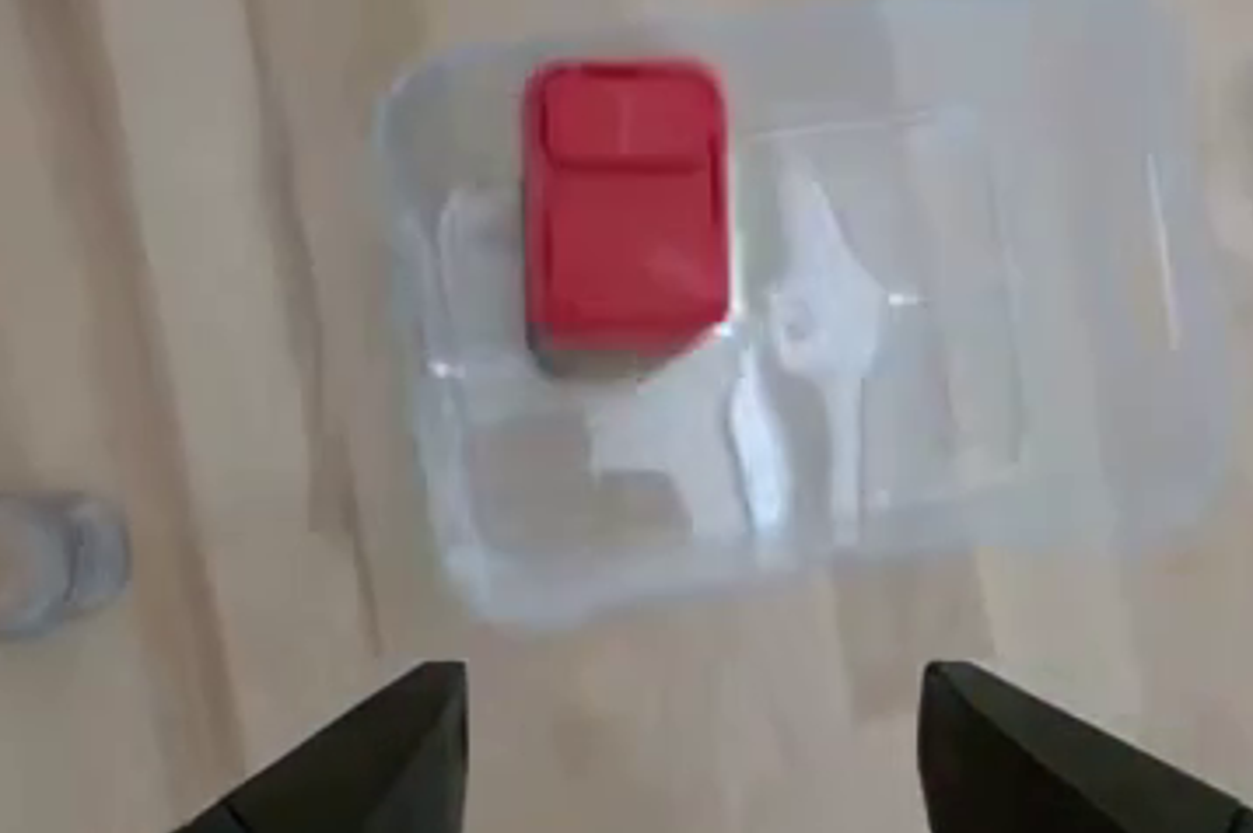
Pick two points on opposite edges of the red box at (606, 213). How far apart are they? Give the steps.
Real span ~ 4.7 cm
Edge pixels: (523, 216), (726, 209)
Apparent span = sqrt((726 - 523)**2 + (216 - 209)**2) = 203 px
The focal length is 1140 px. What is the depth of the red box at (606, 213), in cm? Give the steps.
Distance from the camera = focal length * real span / apparent span = 1140 * 4.7 / 203 = 26.4 cm
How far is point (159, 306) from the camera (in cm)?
33.8
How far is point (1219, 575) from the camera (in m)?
0.36
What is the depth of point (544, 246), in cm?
26.2
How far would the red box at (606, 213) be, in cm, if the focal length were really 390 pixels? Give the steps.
Distance from the camera = focal length * real span / apparent span = 390 * 4.7 / 203 = 9.0 cm
